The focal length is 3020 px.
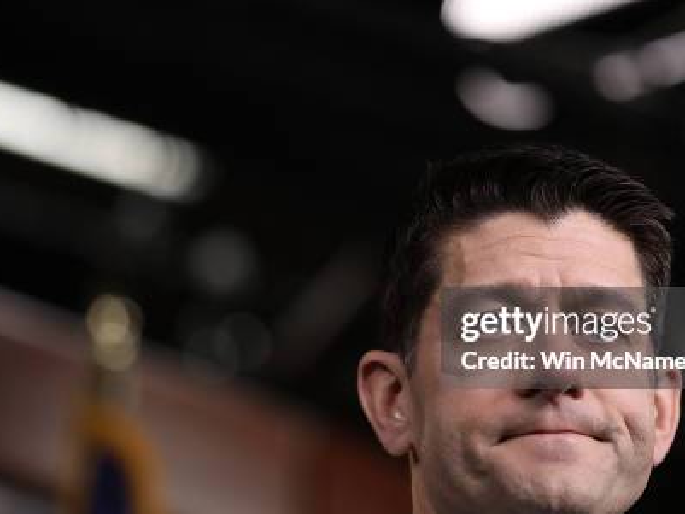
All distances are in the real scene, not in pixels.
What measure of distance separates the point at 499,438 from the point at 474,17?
148 inches

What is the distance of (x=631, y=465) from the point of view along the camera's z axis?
1.58 m

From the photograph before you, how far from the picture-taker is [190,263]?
6235mm

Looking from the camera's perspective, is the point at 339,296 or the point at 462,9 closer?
the point at 462,9

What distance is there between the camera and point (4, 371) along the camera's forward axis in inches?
231

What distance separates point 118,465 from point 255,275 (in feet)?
4.48

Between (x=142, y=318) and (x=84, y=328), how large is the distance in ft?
0.70

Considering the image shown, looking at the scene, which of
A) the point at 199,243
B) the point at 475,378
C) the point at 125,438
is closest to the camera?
the point at 475,378

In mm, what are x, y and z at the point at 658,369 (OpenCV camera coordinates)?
(179, 64, 1714)

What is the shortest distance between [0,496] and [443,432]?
4.11m

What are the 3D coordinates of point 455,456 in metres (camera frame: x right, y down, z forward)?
(0.06, 0.10, 1.58)

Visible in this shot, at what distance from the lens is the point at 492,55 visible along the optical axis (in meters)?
5.20

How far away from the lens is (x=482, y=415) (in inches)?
61.2

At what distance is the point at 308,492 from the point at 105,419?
1215 mm

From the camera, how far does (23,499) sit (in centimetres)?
569

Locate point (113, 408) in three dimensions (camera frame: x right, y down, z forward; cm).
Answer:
(-41, 27, 535)

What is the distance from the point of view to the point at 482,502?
1.55 m

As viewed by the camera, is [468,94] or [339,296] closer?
[468,94]

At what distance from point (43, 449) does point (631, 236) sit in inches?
165

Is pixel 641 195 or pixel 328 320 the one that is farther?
pixel 328 320

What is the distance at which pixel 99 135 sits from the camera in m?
5.58

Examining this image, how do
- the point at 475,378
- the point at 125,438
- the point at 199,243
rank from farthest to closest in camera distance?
the point at 199,243 → the point at 125,438 → the point at 475,378

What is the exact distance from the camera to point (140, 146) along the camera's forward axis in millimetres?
5581
